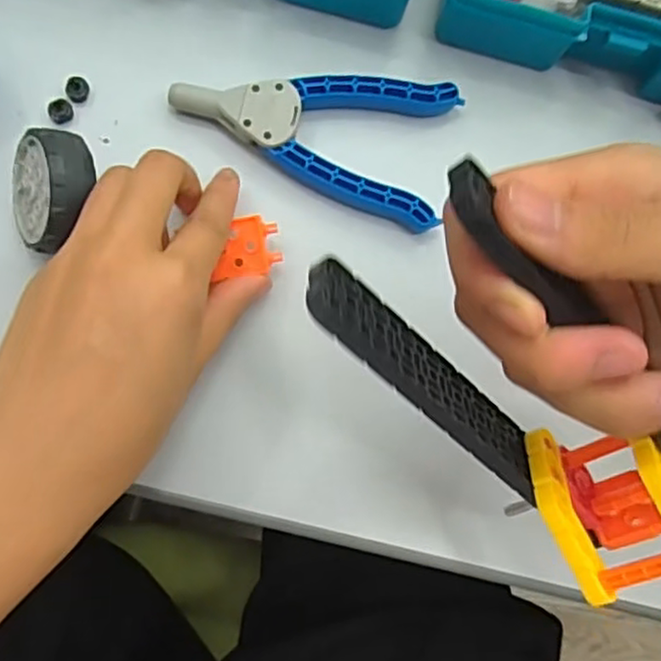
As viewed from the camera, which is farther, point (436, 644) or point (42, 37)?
point (436, 644)

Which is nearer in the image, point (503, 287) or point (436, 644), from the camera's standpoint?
point (503, 287)

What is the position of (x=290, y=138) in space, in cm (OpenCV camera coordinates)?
(-1.8, -8.7, 30.7)

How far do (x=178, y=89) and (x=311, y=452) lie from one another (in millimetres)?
174

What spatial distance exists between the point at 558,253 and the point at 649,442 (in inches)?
3.01

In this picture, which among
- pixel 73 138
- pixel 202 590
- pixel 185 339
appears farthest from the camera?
pixel 202 590

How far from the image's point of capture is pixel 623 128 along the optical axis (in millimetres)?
339

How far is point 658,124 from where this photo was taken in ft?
1.118

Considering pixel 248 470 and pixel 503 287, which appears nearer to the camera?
pixel 503 287

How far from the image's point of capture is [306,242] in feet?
0.994

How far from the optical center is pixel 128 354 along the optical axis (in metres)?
0.222

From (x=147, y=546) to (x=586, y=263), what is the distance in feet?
1.599

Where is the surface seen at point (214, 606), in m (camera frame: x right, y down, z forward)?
(-0.095, 0.226, 0.549)

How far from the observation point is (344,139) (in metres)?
0.325

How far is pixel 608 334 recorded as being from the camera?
170 mm

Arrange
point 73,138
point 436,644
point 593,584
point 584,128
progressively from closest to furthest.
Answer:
1. point 593,584
2. point 73,138
3. point 584,128
4. point 436,644

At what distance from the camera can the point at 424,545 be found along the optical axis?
0.301 m

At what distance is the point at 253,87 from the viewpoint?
30.8 centimetres

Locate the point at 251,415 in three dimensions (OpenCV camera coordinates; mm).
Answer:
(-35, 38, 301)

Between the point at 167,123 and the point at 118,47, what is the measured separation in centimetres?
4.4

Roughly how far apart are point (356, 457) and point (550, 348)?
14.4cm

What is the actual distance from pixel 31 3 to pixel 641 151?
0.281m

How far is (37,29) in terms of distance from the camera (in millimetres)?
315
